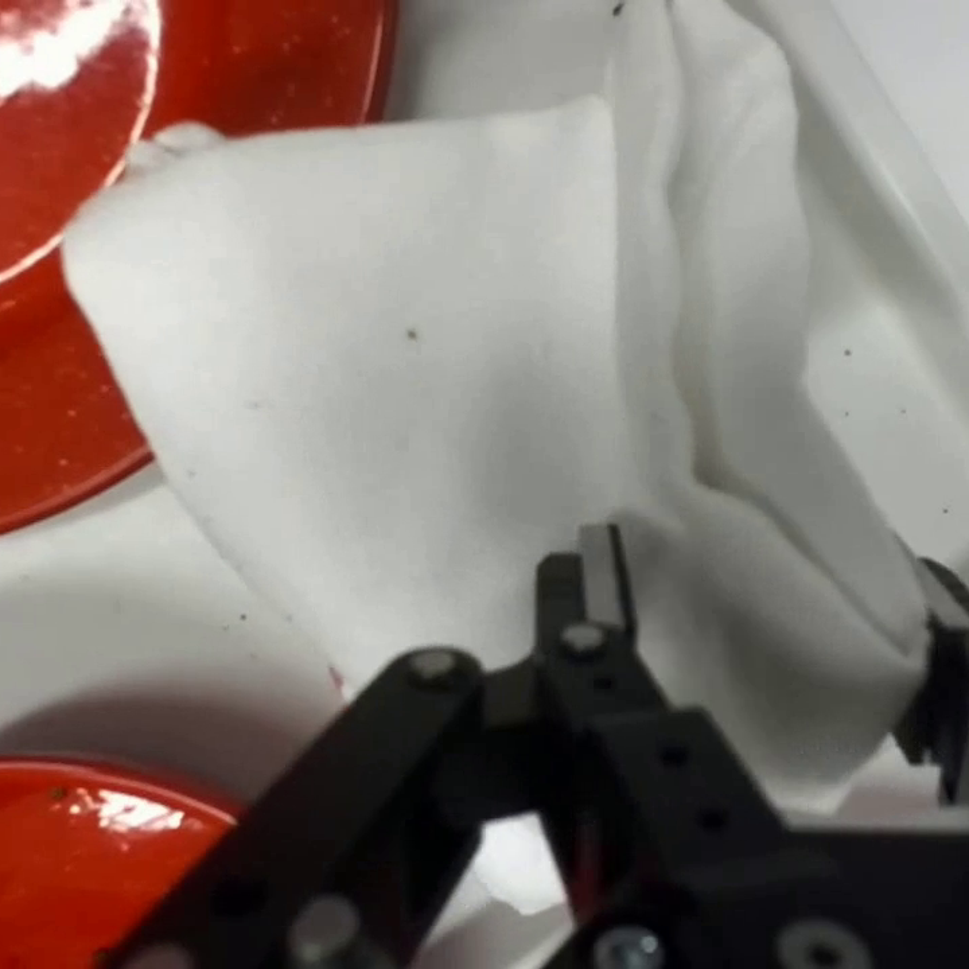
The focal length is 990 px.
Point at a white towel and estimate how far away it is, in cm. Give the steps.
Position in the image: (451, 320)
Edge pixels: (194, 514), (802, 359)
Span in pixels = sqrt((802 - 194)^2 + (514 - 359)^2) = 627 px
True span ≈ 10.3 cm
Distance from the camera = focal length * true span / span in pixels = 990 * 10.3 / 627 = 16.3 cm
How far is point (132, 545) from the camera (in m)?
0.238
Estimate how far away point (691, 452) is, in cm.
15.3
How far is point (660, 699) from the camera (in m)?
0.115
